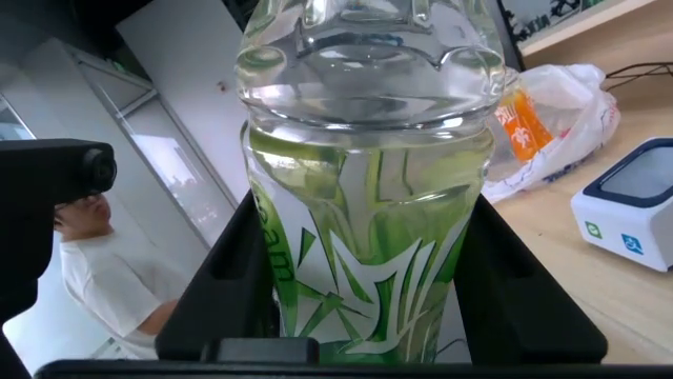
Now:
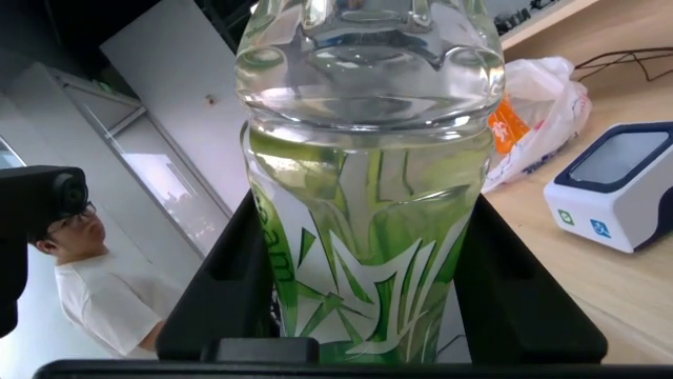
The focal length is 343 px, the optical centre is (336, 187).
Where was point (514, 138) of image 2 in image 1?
[536, 145]
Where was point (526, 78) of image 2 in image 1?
[552, 84]
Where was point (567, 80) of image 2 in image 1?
[597, 89]
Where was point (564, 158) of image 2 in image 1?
[588, 169]
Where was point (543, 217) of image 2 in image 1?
[566, 228]
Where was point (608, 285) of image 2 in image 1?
[638, 304]
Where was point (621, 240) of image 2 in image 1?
[655, 258]
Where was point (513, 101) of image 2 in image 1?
[537, 107]
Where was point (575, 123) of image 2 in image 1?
[603, 134]
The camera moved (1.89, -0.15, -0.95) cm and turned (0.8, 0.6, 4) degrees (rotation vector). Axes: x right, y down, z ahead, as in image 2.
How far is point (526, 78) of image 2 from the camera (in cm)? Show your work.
Match in image 1: (552, 84)
Lens distortion: small
Corrected for the turn = (552, 84) rotated by (-0.8, -0.6, -4) degrees = (539, 75)
Parallax in x = 539 - 526 = 13 px
Pixels from centre = 539 - 336 = 203 px
Depth = (focal length × move right - pixels from centre × move ahead) / parallax = (343 × 1.89 - 203 × (-0.95)) / 13 = (648.27 - (-192.85)) / 13 = 841.12 / 13 = 64.7 cm
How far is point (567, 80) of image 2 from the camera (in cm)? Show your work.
Match in image 1: (597, 89)
Lens distortion: small
Corrected for the turn = (597, 89) rotated by (-0.8, -0.6, -4) degrees = (583, 77)
Parallax in x = 583 - 567 = 16 px
Pixels from centre = 583 - 336 = 247 px
Depth = (focal length × move right - pixels from centre × move ahead) / parallax = (343 × 1.89 - 247 × (-0.95)) / 16 = (648.27 - (-234.65)) / 16 = 882.92 / 16 = 55.2 cm
